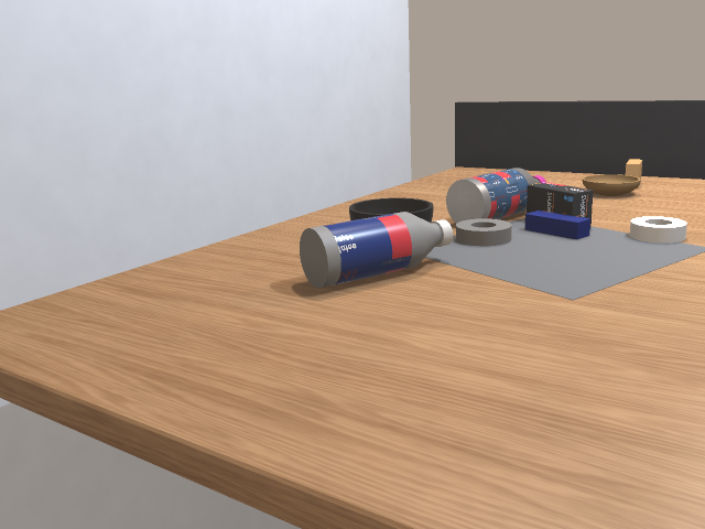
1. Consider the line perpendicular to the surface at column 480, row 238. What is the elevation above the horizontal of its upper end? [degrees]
Approximately 0°.
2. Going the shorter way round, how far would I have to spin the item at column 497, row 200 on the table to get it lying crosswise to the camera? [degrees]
Approximately 42°.
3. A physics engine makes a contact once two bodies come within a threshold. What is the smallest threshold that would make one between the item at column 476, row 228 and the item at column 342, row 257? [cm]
Approximately 7 centimetres.
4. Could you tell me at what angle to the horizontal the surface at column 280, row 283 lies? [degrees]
Approximately 0°.
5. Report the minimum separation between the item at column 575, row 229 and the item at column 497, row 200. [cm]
Approximately 4 centimetres.
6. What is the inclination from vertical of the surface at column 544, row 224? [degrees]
Approximately 0°.
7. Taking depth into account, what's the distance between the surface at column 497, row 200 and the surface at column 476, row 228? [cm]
Approximately 10 centimetres.
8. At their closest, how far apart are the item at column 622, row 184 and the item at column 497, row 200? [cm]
Approximately 11 centimetres.
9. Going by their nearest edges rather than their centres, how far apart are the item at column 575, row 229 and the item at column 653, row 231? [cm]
Approximately 5 centimetres.
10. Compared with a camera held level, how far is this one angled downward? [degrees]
Approximately 16°.
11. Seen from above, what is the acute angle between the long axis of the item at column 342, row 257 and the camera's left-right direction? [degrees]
Approximately 31°.
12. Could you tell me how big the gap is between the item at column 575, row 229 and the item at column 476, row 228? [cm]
Approximately 4 centimetres.
